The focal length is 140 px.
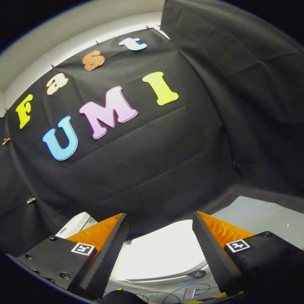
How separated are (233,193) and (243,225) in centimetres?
38.9

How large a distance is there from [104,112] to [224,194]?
119.3 centimetres

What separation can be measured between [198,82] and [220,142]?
553 millimetres

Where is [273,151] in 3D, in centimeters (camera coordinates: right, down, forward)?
(74.1, -1.6, 60.7)

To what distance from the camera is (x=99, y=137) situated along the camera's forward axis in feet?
2.960

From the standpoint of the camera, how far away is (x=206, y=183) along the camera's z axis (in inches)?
37.84

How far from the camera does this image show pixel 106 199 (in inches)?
36.40

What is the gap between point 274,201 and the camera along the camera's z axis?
648mm

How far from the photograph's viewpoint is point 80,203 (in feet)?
2.986

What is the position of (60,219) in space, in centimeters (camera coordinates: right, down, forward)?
(-86.1, 69.5, 92.6)

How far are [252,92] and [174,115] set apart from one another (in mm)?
540

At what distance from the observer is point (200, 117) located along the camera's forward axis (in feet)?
2.992

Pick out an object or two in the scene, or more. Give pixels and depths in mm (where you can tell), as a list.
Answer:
- small box (188, 292)
- pale grey floor (266, 219): 548 mm
- small dark round tag (197, 274)

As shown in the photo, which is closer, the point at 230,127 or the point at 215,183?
the point at 230,127

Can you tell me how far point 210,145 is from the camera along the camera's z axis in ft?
3.055

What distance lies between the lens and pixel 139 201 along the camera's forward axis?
93.8 cm
